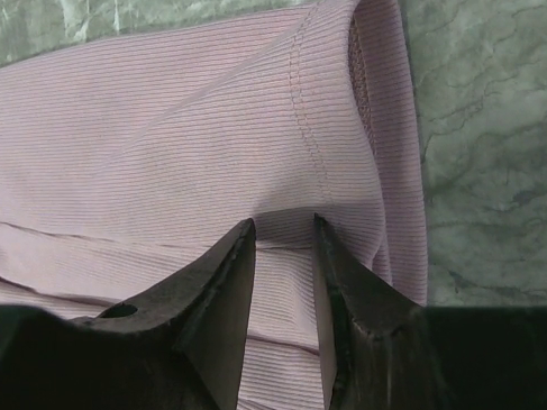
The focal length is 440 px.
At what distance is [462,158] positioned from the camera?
122 millimetres

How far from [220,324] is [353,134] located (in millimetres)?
66

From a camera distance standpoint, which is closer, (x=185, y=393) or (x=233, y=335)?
(x=185, y=393)

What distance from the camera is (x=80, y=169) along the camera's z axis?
0.615ft

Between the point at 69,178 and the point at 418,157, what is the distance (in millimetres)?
145

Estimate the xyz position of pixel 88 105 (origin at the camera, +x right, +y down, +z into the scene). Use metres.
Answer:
(-0.072, -0.039, 0.174)

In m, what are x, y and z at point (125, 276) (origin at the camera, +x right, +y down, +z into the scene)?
(-0.065, 0.031, 0.200)

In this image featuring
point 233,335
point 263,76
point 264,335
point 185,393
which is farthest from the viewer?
point 264,335

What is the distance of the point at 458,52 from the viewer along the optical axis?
4.43 inches

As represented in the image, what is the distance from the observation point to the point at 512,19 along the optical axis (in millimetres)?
104

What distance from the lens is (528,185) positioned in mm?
117

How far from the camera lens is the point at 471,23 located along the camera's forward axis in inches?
4.28

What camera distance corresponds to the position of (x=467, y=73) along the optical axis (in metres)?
0.113

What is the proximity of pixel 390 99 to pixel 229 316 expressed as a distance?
0.074 m

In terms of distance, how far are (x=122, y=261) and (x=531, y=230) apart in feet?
0.525

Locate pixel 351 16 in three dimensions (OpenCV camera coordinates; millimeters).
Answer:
(20, -49, 112)

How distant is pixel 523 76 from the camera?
10.8 cm

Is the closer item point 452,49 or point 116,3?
point 452,49

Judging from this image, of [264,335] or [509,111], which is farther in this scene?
[264,335]

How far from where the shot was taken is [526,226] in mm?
121

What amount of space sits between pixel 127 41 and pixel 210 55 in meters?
0.033

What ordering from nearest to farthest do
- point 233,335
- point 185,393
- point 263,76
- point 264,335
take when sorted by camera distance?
1. point 185,393
2. point 233,335
3. point 263,76
4. point 264,335

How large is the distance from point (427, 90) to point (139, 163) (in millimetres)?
108
